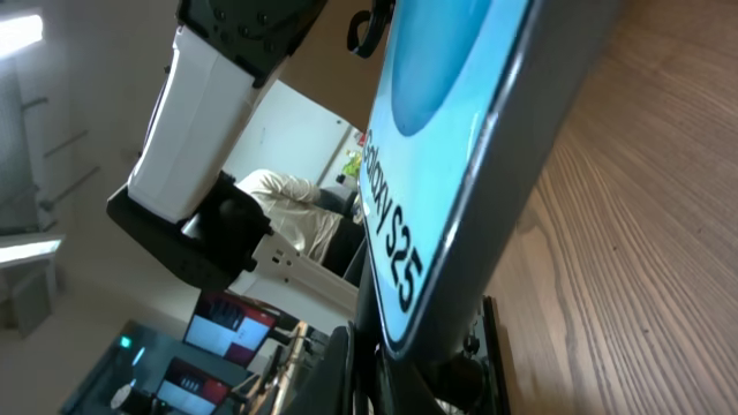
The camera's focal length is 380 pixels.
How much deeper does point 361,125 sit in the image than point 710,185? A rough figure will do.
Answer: 51 centimetres
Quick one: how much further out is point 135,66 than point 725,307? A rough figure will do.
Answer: 243 centimetres
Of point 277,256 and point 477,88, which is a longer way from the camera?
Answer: Point 277,256
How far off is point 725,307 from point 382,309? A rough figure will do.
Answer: 38 centimetres
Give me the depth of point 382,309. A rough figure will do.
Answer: 6 centimetres
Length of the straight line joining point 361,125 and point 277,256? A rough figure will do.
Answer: 55 centimetres
